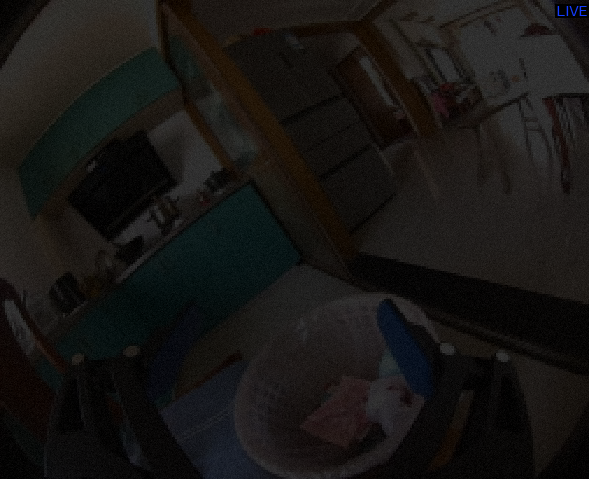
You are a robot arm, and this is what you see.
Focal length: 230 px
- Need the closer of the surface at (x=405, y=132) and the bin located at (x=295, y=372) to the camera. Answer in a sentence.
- Between the surface at (x=405, y=132) and the bin located at (x=295, y=372), the one closer to the camera is the bin located at (x=295, y=372).
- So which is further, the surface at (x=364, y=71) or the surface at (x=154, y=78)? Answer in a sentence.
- Checking the surface at (x=364, y=71) against the surface at (x=154, y=78), the farther from the camera turns out to be the surface at (x=364, y=71).
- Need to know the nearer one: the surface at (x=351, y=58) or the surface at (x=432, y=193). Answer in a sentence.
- Depth-wise, of the surface at (x=351, y=58) and the surface at (x=432, y=193), the nearer is the surface at (x=432, y=193).
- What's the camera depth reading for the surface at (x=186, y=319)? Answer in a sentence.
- The scene depth at the surface at (x=186, y=319) is 0.09 m.
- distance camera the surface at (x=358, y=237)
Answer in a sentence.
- The surface at (x=358, y=237) has a depth from the camera of 1.63 m.
